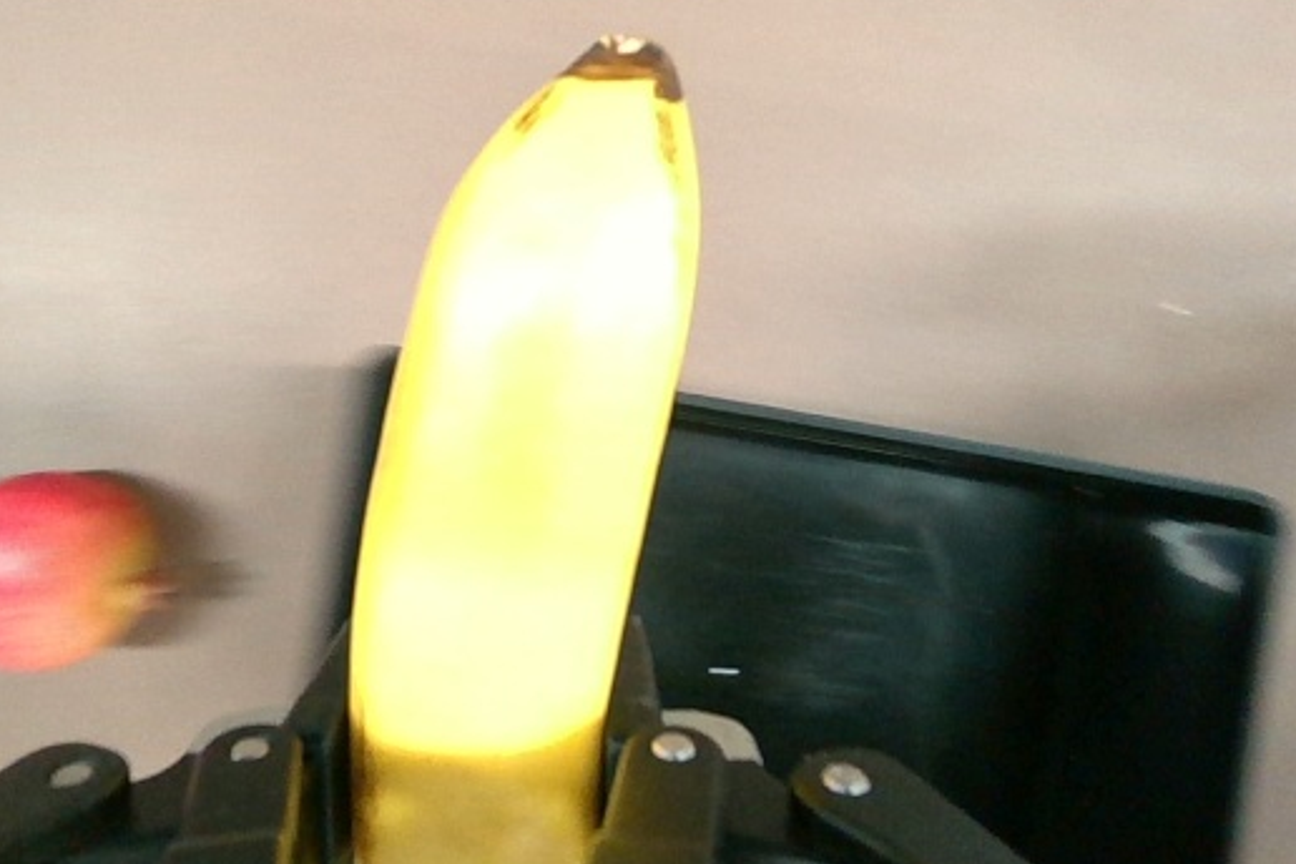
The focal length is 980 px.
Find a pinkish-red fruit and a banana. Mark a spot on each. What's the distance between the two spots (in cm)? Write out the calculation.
Pinkish-red fruit: pixel (36, 561), depth ≈ 35.8 cm
Banana: pixel (528, 410), depth ≈ 11.6 cm
Difference in the image plane ≈ 20.2 cm
Depth difference = 35.8 - 11.6 = 24.2 cm
Straight-line distance = √(difference in the image plane² + depth difference²) = √(20.2² + 24.2²) = 31.5 cm
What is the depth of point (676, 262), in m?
0.120
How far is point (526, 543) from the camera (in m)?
0.118
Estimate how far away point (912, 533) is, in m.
0.425
